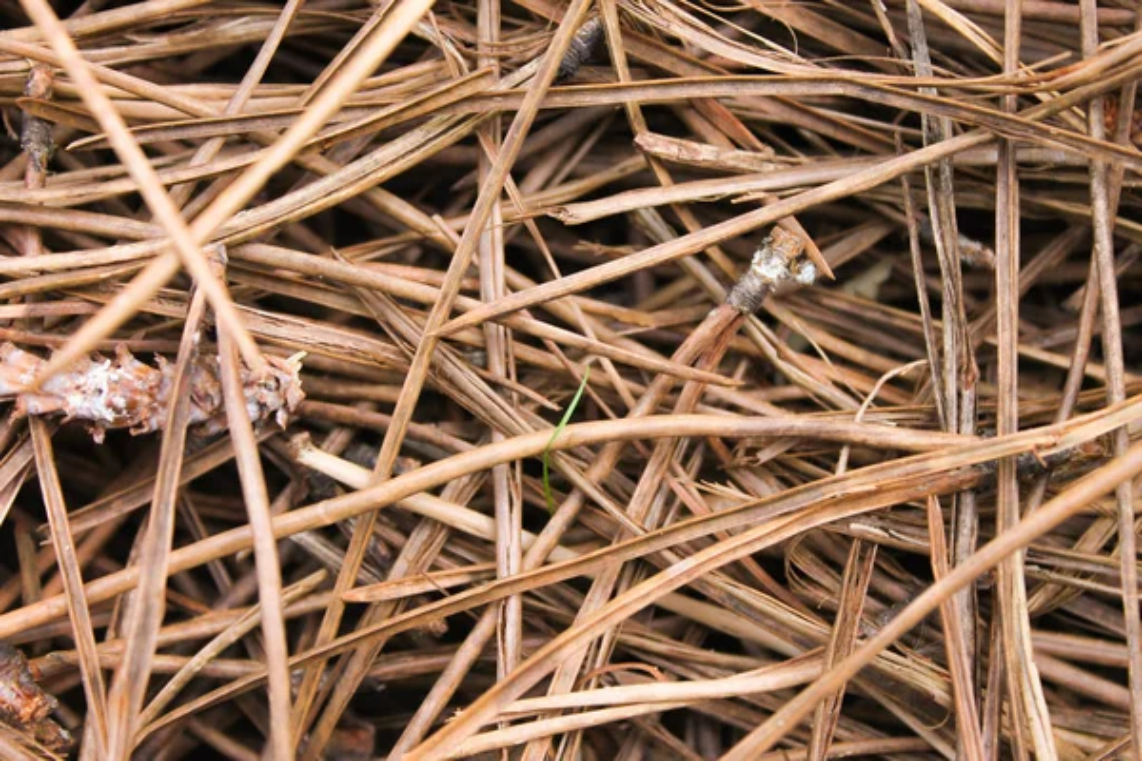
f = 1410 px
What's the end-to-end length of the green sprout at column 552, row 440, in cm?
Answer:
Best guess, 1.3 cm.
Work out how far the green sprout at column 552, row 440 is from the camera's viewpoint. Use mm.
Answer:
Roughly 117 mm.
